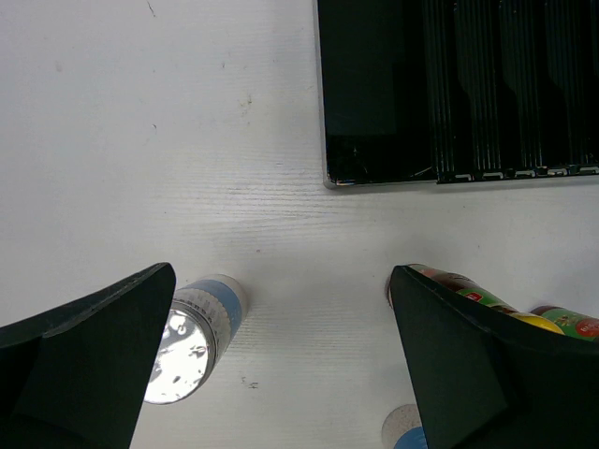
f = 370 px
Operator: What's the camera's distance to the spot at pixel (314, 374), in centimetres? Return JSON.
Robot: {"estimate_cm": 35.2}
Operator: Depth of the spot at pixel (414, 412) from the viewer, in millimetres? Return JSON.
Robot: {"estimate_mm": 337}
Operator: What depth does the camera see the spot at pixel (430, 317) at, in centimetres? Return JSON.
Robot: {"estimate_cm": 10.6}
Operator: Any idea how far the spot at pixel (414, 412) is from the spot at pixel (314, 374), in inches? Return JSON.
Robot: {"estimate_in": 3.9}
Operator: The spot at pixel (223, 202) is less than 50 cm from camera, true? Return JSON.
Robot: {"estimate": true}
